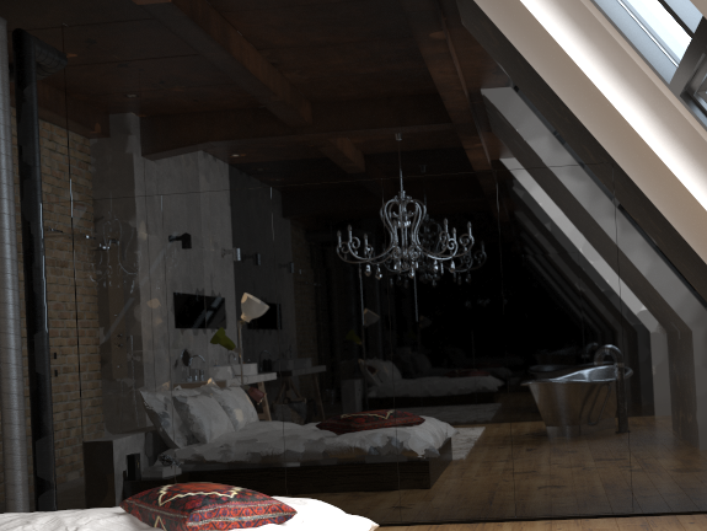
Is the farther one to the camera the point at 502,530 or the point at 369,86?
the point at 369,86

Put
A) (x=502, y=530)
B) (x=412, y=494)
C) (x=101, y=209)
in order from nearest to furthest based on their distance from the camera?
1. (x=502, y=530)
2. (x=412, y=494)
3. (x=101, y=209)

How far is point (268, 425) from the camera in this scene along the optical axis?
6.39 m

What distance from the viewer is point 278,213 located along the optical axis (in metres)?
6.46

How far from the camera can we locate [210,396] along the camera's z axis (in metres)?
6.46

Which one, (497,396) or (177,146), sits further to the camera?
(177,146)

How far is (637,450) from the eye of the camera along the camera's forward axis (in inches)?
236

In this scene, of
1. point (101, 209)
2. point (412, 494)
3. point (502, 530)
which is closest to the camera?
point (502, 530)

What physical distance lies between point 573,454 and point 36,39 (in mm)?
4029

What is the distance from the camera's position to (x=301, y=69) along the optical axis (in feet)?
21.3

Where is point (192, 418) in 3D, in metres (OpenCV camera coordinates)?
(-0.94, 0.90, 6.47)

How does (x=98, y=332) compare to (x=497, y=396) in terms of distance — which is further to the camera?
(x=98, y=332)

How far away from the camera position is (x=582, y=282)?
612cm

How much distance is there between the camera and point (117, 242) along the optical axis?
662cm

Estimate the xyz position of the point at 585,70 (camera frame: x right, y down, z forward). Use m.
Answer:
(1.09, -0.92, 5.11)

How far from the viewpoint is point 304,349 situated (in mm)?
6377

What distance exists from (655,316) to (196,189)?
2.77m

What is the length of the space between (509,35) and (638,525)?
9.16 ft

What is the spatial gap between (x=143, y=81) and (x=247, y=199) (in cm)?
96

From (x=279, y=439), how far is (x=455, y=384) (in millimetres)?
1080

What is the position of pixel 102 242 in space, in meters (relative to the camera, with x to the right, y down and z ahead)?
(-1.49, -0.13, 6.63)

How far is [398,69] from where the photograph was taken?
6.38m

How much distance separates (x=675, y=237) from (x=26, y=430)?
13.1ft
